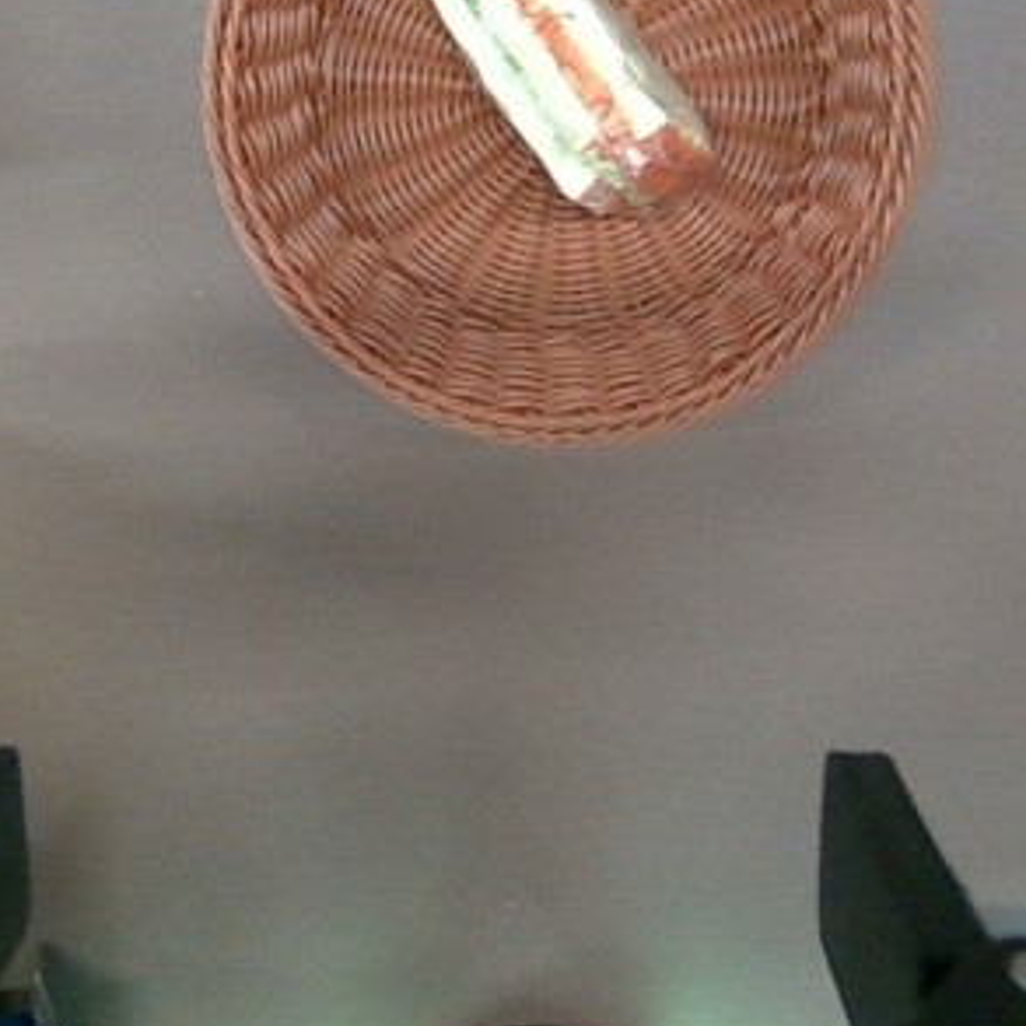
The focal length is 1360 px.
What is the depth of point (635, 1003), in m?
0.722
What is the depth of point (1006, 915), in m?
0.701
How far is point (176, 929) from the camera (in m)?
0.719
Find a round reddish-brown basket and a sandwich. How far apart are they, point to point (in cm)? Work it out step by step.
Round reddish-brown basket: pixel (351, 180), depth ≈ 60.3 cm
Sandwich: pixel (562, 50), depth ≈ 49.5 cm
Offset in the image plane ≈ 9.7 cm
Depth offset = 60.3 − 49.5 = 10.8 cm
Distance = √(offset in the image plane² + depth offset²) = √(9.7² + 10.8²) = 14.5 cm
